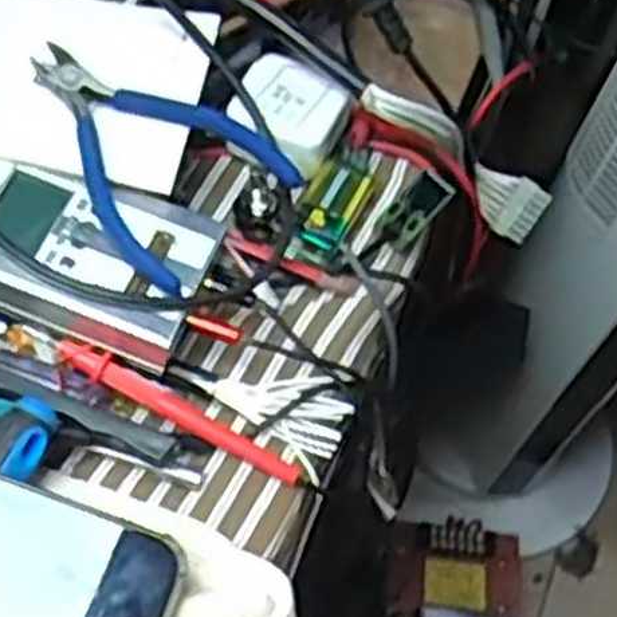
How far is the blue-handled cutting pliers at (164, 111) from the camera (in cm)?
44.3
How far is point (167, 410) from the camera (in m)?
0.42
